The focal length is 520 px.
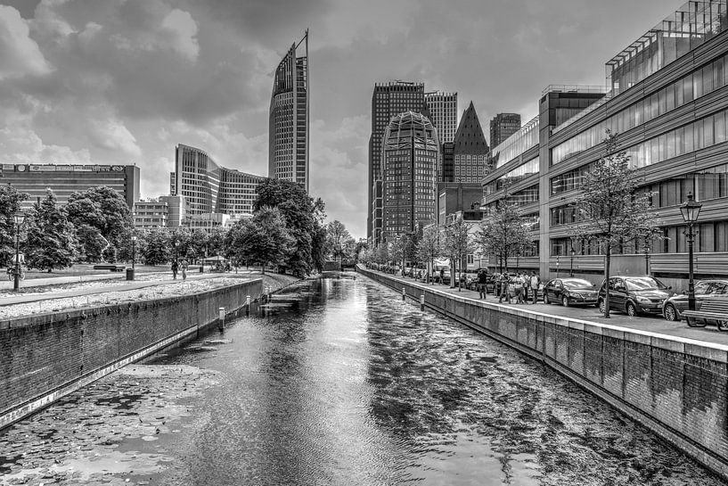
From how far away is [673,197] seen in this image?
39250 millimetres

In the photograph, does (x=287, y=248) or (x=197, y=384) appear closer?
(x=197, y=384)

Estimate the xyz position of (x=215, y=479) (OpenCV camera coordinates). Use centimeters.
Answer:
(-269, 428, 947)

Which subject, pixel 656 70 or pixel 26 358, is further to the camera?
pixel 656 70

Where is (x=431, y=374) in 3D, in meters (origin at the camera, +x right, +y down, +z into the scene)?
(2.37, 4.58, 18.30)

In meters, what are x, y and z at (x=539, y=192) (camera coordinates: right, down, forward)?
(20.96, -6.06, 62.44)

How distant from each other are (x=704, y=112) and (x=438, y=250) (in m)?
36.7

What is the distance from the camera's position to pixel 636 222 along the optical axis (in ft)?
70.3

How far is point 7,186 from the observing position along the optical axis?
1772 inches

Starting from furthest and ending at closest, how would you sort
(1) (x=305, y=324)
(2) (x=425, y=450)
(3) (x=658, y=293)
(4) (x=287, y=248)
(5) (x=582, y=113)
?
(4) (x=287, y=248) > (5) (x=582, y=113) > (1) (x=305, y=324) > (3) (x=658, y=293) > (2) (x=425, y=450)

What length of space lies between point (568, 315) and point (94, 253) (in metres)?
68.7

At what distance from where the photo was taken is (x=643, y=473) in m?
9.93

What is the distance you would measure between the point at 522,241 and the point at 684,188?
11993 millimetres

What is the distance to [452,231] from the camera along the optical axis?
2079 inches

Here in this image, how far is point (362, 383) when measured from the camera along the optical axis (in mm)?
17016

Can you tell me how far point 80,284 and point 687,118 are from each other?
1699 inches

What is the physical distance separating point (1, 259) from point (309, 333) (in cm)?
2939

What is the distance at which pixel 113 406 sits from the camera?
13945 mm

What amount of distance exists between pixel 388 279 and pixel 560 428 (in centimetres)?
6466

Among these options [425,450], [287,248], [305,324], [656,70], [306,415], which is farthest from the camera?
[287,248]

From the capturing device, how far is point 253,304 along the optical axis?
46.4 m

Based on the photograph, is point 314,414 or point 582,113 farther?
point 582,113

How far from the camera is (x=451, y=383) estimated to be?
16.9 m
